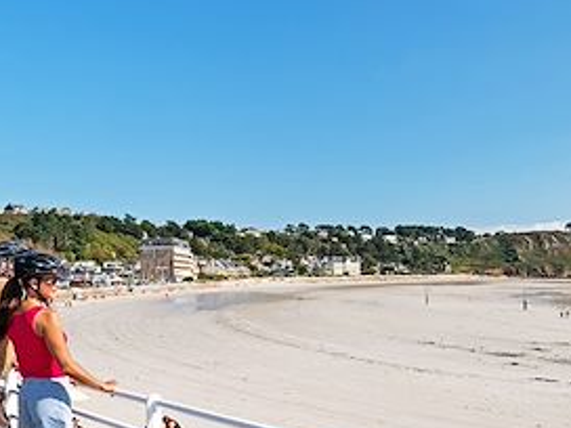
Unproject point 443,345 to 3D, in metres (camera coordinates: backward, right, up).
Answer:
(-28.16, 6.46, -5.46)

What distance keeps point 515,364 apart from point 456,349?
13.5ft

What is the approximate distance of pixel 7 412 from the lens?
17.0 ft

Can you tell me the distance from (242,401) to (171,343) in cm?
1272

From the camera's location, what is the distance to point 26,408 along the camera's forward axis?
4050 millimetres

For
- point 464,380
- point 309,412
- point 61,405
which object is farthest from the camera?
point 464,380

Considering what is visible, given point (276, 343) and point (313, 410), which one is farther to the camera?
point (276, 343)

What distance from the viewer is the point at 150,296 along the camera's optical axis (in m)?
67.8

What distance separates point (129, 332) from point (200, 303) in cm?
2681

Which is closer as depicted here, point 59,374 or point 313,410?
point 59,374

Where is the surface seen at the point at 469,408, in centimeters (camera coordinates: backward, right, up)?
(-1524, 409, -438)

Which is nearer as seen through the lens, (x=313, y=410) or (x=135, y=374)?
(x=313, y=410)

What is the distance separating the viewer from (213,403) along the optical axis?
15.6 metres

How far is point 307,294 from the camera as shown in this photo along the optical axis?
77423 millimetres

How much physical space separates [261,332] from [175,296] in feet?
126

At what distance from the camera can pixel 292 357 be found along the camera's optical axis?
2384cm

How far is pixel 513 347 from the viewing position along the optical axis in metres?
27.7

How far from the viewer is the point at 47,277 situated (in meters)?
4.27

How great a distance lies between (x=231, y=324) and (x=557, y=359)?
1841 cm

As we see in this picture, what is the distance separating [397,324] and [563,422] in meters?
24.9

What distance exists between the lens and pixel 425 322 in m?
40.5

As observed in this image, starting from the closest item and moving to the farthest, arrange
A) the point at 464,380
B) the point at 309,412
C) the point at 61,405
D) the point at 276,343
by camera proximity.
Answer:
1. the point at 61,405
2. the point at 309,412
3. the point at 464,380
4. the point at 276,343

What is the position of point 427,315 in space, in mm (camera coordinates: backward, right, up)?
(-45902, 9362, -6917)
